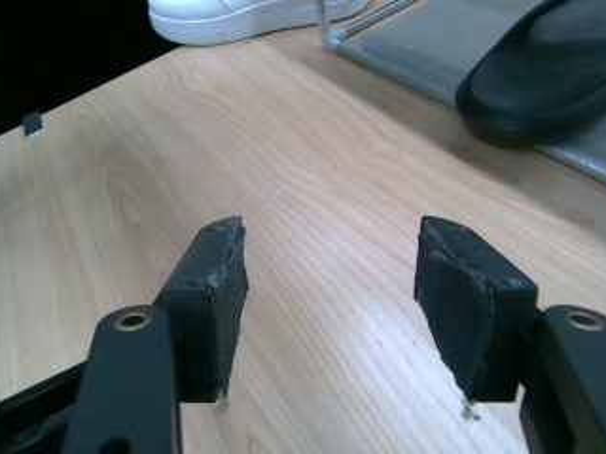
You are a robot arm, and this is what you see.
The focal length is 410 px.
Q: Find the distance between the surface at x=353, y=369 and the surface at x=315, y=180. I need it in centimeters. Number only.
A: 14.4
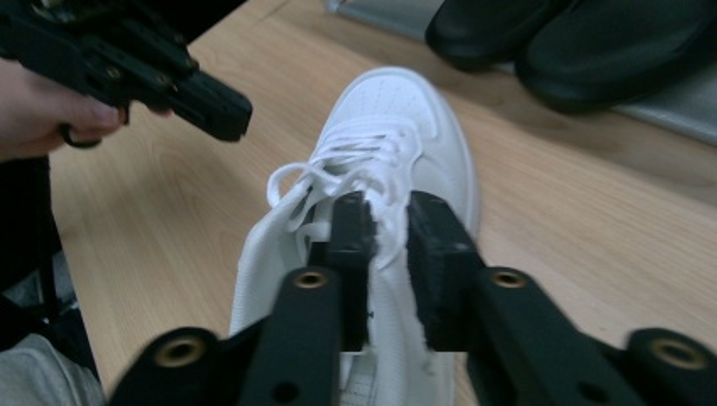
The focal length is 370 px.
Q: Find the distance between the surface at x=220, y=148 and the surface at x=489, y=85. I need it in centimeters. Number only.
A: 25.0
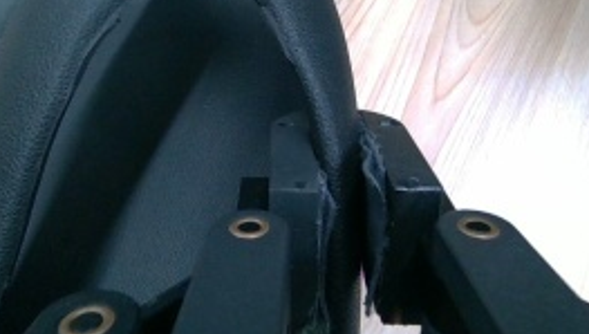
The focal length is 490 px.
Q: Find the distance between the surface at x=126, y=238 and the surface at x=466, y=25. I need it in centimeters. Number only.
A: 17.8
